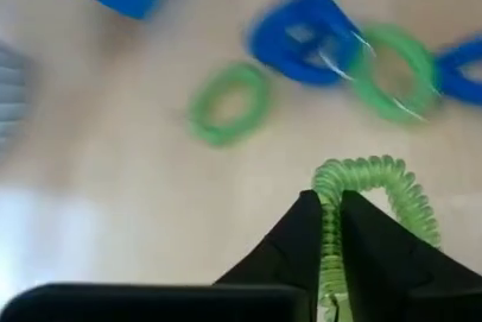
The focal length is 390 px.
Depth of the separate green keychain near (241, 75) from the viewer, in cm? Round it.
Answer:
23 centimeters.
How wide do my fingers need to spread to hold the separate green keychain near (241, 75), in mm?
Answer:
54 millimeters.
